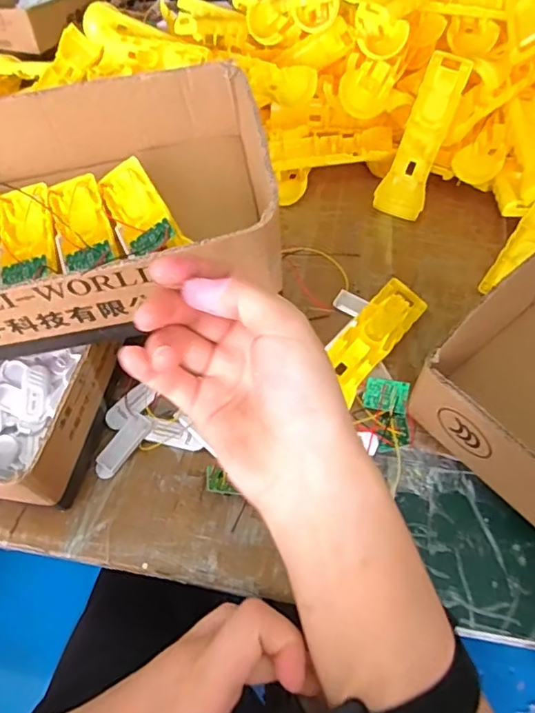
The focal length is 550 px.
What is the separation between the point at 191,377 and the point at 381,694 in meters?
0.16

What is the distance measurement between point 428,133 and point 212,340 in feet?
1.42

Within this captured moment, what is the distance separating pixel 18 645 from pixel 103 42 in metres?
1.04

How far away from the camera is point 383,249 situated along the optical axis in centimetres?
57.3

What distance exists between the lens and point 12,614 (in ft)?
3.52

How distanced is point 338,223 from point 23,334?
35.3cm

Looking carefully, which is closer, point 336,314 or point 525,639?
point 525,639

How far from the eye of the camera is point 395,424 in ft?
1.45

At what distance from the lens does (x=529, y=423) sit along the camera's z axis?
48.3 centimetres

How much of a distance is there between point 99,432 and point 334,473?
30.1cm

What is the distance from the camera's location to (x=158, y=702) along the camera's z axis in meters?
0.23

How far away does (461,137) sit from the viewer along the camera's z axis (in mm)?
569

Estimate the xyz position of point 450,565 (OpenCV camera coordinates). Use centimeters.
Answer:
(13.5, 15.5, 40.6)

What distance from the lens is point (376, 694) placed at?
22.2cm

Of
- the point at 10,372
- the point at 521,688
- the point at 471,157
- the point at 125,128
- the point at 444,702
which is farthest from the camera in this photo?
the point at 521,688

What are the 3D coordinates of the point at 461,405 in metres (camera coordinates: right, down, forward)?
(0.138, 0.035, 0.390)

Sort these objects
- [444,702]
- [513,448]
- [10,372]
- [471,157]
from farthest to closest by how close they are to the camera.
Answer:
[471,157]
[10,372]
[513,448]
[444,702]

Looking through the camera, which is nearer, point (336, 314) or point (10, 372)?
point (10, 372)

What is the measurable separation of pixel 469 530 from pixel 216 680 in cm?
26.1

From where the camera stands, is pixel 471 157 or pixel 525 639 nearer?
pixel 525 639

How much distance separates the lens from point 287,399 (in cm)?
21.8

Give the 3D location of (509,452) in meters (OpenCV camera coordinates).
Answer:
(0.163, 0.065, 0.371)

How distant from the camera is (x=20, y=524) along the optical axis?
0.43 m
